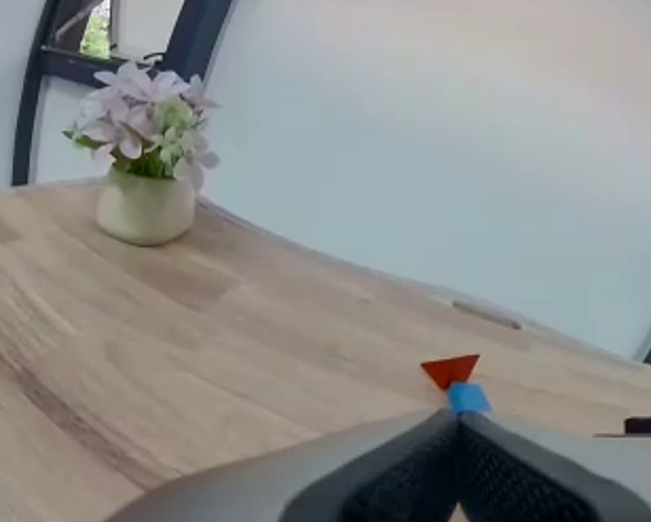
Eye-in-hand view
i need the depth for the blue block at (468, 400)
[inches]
9.4 inches.
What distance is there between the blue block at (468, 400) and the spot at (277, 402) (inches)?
6.0 inches.
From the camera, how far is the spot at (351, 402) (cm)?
24.1 centimeters.
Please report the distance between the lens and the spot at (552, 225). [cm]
68.2 centimeters.
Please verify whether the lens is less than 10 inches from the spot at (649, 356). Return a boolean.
False
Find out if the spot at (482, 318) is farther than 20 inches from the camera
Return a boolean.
False
